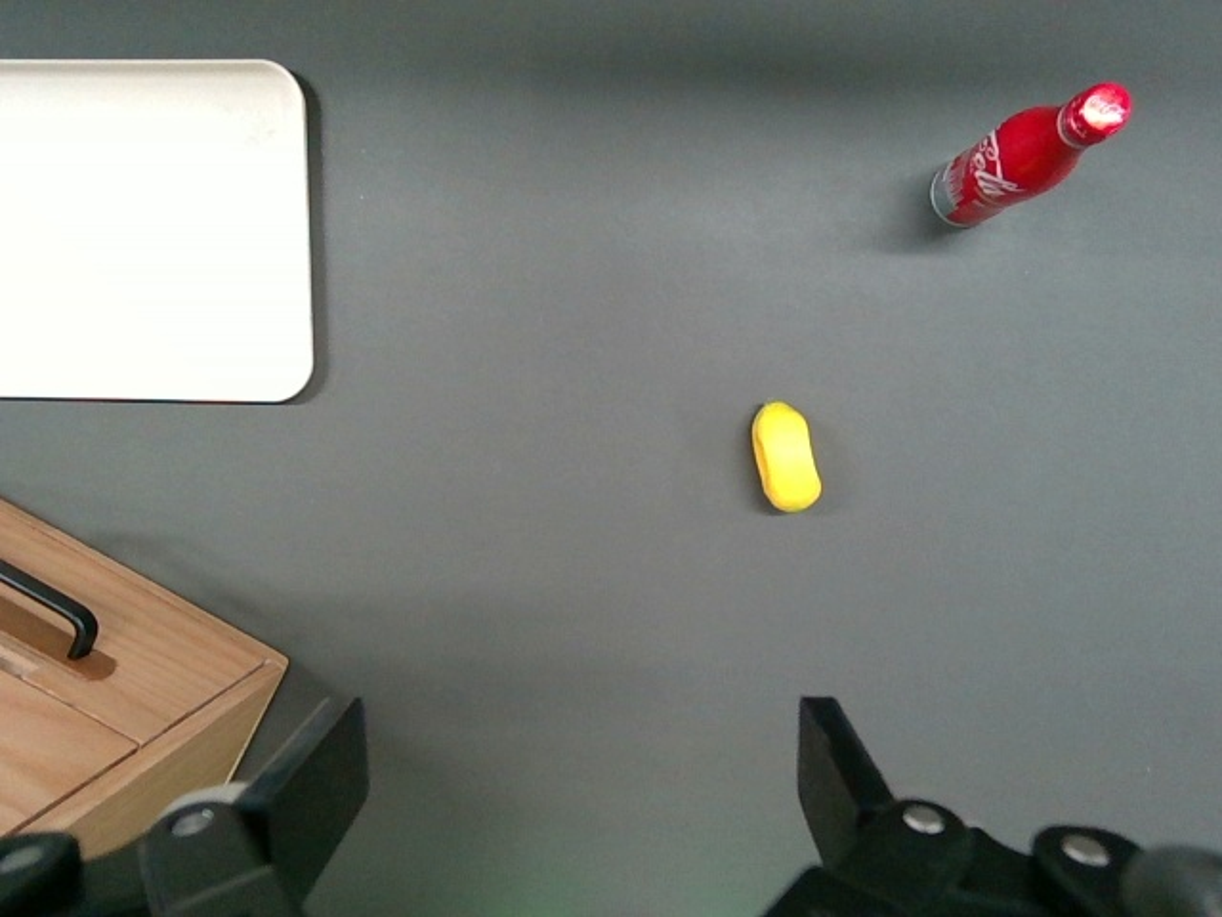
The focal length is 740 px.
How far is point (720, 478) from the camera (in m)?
0.594
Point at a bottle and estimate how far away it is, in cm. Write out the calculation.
Position in the image: (1024, 157)
Edges: (1010, 119), (1053, 184)
Span in pixels = sqrt((1053 - 1010)**2 + (184 - 119)**2) = 78 px
True span ~ 4.8 cm
Depth = focal length * true span / span in pixels = 740 * 4.8 / 78 = 45.5 cm
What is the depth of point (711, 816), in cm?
63.1
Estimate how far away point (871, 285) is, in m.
0.571
